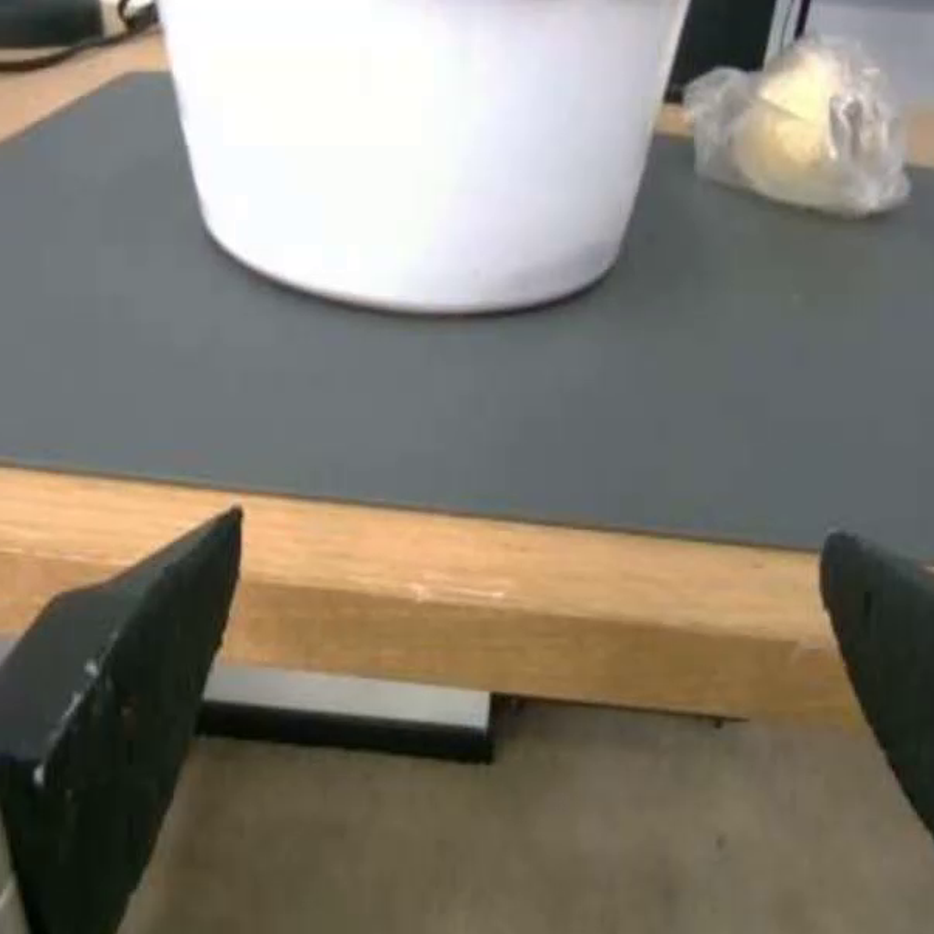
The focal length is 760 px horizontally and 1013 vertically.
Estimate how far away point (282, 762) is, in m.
1.15
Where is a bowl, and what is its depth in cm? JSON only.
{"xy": [417, 146], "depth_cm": 23.7}
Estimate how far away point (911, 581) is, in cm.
10.4
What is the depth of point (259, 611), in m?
0.18
